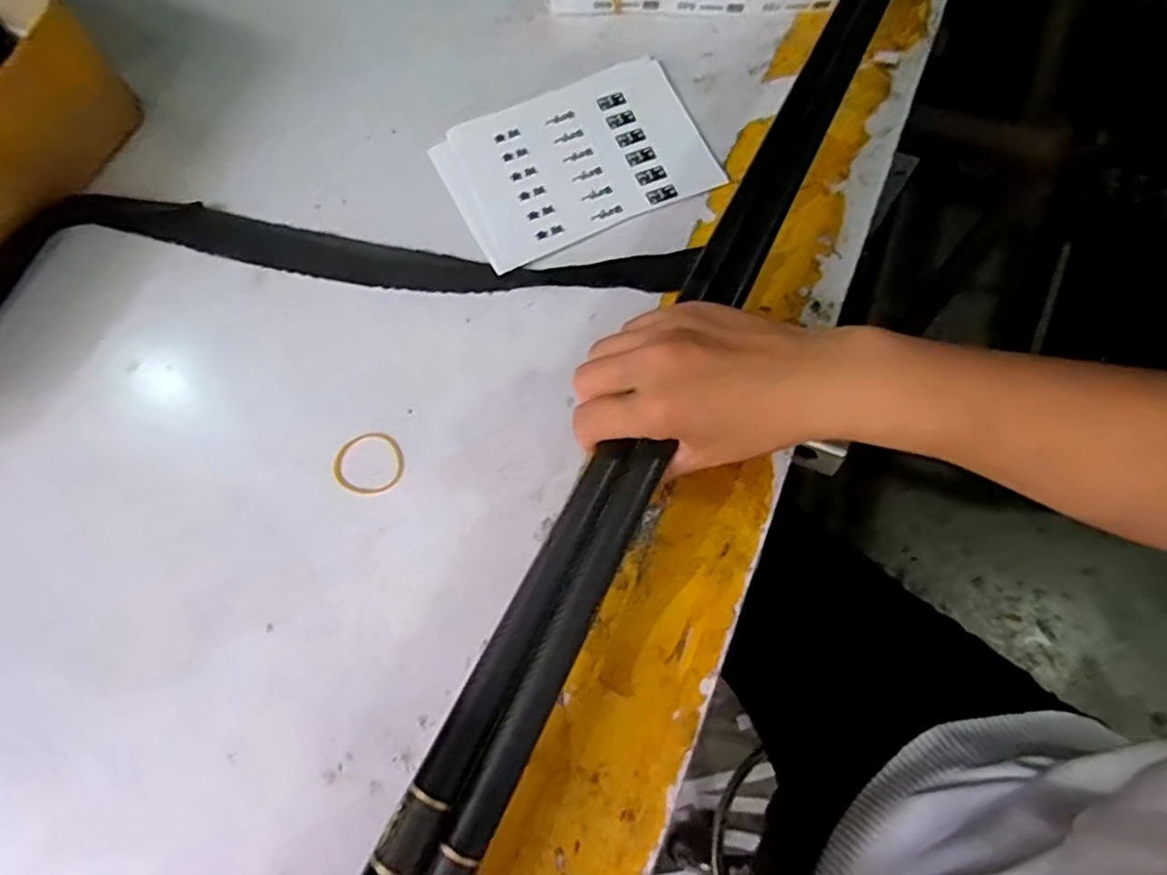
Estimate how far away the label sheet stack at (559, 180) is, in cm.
46.6
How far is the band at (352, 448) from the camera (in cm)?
39.0
